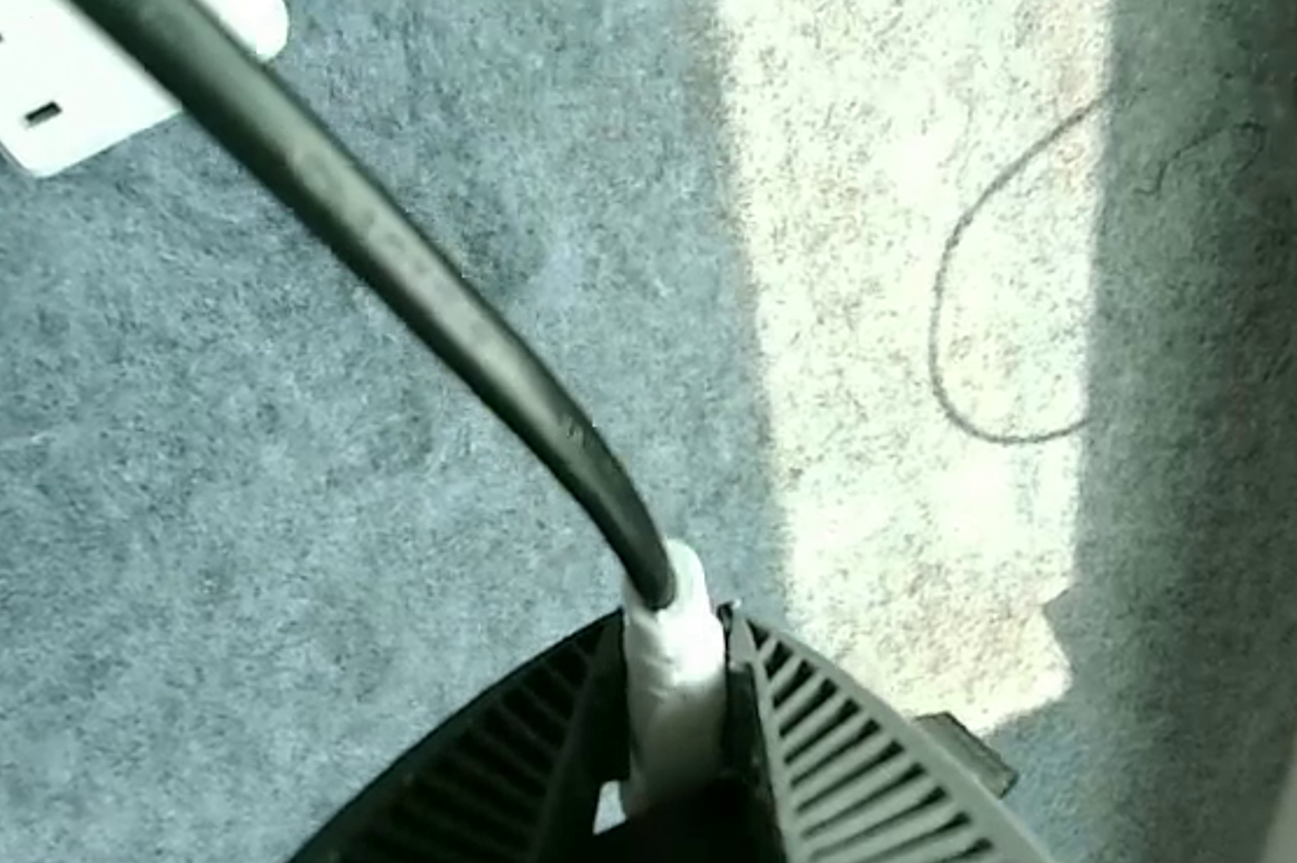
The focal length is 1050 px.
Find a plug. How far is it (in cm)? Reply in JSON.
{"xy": [672, 698], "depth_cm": 11.8}
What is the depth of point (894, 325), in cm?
29.1
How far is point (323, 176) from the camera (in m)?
0.073
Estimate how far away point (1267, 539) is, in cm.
42.7
